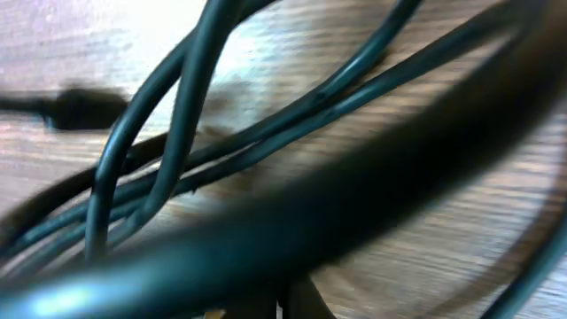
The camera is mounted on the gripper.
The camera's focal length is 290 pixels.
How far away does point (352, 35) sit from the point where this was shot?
86 millimetres
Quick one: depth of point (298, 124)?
97 millimetres
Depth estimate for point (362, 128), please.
93 millimetres
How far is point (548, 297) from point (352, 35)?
99 millimetres
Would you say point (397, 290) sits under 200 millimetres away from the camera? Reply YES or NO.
YES
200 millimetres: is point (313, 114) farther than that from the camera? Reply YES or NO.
NO
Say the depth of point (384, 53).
84 millimetres
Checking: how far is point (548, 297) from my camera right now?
86 millimetres
